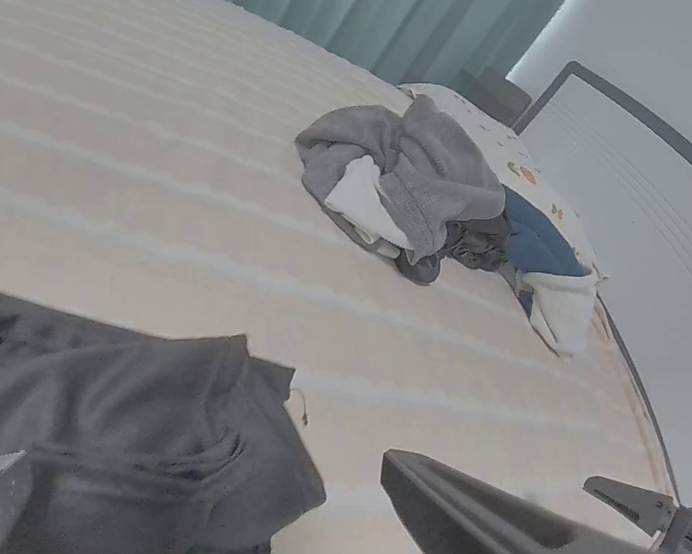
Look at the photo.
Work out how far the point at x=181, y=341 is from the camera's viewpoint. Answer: 19 cm
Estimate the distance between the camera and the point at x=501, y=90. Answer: 147 cm
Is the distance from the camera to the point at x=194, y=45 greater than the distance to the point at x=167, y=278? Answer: yes
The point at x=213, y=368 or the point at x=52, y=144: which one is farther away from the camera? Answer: the point at x=52, y=144
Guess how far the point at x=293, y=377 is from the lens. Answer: 25 cm
